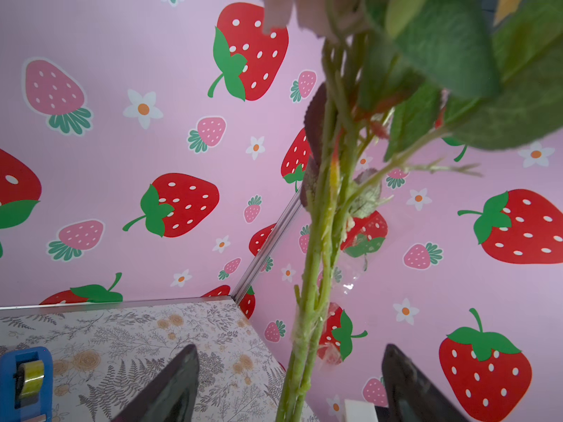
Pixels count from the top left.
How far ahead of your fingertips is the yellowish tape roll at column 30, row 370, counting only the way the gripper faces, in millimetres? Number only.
136
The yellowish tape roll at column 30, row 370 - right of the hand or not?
No.
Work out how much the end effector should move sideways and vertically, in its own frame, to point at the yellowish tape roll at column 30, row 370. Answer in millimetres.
357 left / 227 down
